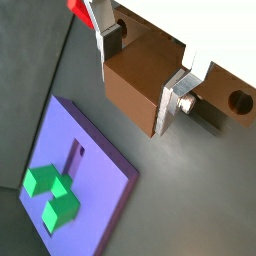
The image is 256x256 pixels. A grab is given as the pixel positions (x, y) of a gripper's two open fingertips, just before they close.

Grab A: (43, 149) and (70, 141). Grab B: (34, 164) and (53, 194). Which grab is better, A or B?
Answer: B

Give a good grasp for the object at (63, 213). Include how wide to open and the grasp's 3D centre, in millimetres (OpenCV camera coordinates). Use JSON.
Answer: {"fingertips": [[39, 160], [45, 200]], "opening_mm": 65, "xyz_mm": [-177, 82, 333]}

